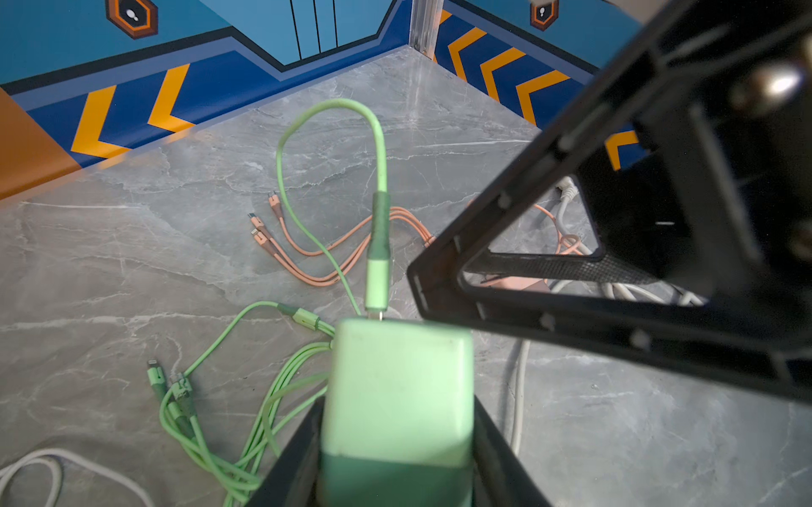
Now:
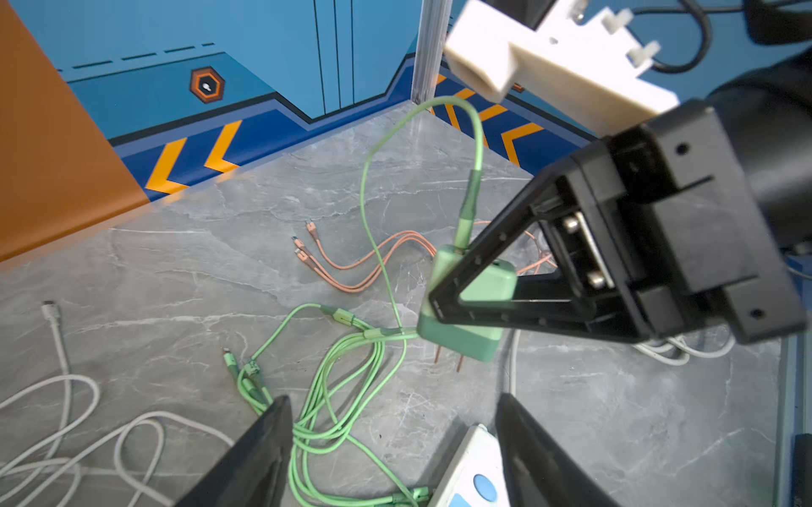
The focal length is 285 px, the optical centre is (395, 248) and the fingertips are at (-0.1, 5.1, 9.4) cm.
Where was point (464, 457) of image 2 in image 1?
out of view
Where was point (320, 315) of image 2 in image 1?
[278, 315]
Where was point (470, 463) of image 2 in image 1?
out of view
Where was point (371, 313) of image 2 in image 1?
[342, 313]
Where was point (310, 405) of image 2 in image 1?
[255, 438]
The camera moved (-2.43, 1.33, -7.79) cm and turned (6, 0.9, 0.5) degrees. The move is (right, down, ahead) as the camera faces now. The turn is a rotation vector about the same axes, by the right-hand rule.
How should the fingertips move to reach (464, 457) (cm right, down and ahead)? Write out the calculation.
Match in image 1: out of view, so can't triangulate
Depth ≈ 24.0 cm
Right of the camera ≈ 5.8 cm
Down from the camera ≈ 16.5 cm
Offset = (right, down, depth) - fingertips = (5.8, 16.5, 24.0) - (-0.1, 5.1, 9.4) = (5.9, 11.4, 14.6) cm
Is that point where the fingertips would close? no
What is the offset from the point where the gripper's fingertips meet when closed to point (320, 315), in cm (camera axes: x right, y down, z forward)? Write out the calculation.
Match in image 1: (278, 315)
Lens distortion: small
With the camera's turn undone = (278, 315) rotated by (-6, -0.9, -0.5) degrees = (270, 349)
Disparity in x = 270 - 320 = -50 px
Pixels from centre = 270 - 395 = -125 px
Depth = (focal length · move right - pixels from centre · move ahead) / disparity = (285 · (-2.43) - (-125) · (-7.79)) / (-50) = (-692.55 - 973.75) / (-50) = -1666.3 / (-50) = 33.3 cm
Right of the camera ≈ -8.8 cm
Down from the camera ≈ 7.4 cm
Offset = (right, down, depth) - fingertips = (-8.8, 7.4, 33.3) - (-0.1, 5.1, 9.4) = (-8.7, 2.3, 23.9) cm
Is that point where the fingertips would close? no
